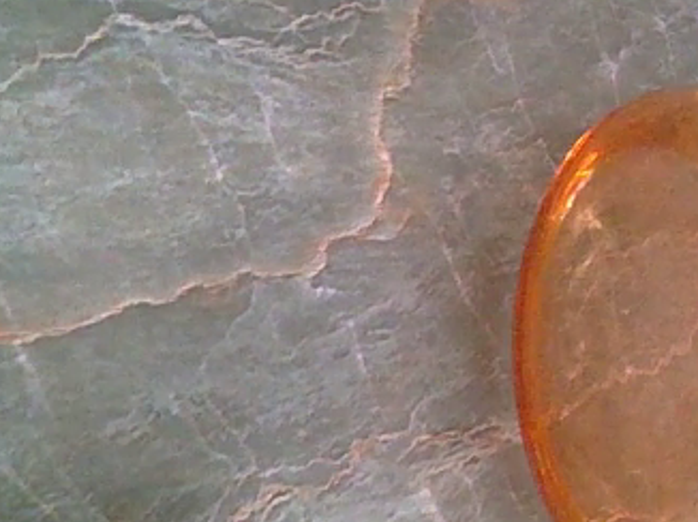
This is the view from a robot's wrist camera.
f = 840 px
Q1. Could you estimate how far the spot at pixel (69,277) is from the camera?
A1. approximately 4.4 inches

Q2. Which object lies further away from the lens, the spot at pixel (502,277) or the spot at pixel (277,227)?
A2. the spot at pixel (502,277)

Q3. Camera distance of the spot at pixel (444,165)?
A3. approximately 5.7 inches

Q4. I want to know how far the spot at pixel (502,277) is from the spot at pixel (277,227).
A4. approximately 1.7 inches

